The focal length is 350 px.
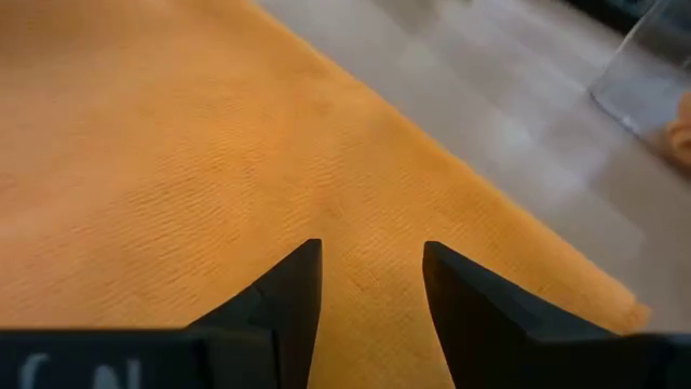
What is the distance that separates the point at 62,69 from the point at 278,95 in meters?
0.095

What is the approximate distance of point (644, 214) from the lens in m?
0.182

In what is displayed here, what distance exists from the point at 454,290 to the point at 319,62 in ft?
0.509

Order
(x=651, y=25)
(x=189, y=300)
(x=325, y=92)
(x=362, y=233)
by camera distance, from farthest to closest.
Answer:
(x=651, y=25)
(x=325, y=92)
(x=362, y=233)
(x=189, y=300)

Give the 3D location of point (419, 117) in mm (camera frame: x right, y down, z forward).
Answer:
(41, -43, 192)

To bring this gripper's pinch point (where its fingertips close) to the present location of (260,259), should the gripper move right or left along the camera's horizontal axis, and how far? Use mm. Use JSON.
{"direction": "left", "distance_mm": 39}

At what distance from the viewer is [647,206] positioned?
0.614 ft

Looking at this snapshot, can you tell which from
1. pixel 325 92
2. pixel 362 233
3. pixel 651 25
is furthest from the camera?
pixel 651 25

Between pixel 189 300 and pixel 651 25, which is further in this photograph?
pixel 651 25

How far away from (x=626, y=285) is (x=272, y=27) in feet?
0.725

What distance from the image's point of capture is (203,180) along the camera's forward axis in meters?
0.136

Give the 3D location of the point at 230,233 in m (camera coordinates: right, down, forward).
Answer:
(-0.040, 0.014, 0.125)

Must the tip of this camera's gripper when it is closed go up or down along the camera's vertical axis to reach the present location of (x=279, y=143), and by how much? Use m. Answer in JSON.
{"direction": "up", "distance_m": 0.042}

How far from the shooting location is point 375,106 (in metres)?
0.183

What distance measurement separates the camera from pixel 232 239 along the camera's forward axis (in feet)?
0.407

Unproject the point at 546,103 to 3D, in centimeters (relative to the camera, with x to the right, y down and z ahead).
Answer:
(13.4, -6.1, 23.1)

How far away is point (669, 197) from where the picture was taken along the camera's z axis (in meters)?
0.196

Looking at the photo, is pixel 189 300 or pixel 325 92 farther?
pixel 325 92

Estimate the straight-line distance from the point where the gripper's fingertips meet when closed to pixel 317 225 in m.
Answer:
0.033

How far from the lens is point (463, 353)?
0.078 m

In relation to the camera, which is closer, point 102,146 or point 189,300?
point 189,300

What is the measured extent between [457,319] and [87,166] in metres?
0.137

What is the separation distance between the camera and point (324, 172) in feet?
0.493

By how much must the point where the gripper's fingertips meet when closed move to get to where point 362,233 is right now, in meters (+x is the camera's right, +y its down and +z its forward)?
(-0.004, -0.004, 0.027)

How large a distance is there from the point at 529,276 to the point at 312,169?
9.8cm

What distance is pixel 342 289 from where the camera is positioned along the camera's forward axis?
0.398ft

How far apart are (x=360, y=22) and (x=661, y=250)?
22.0cm
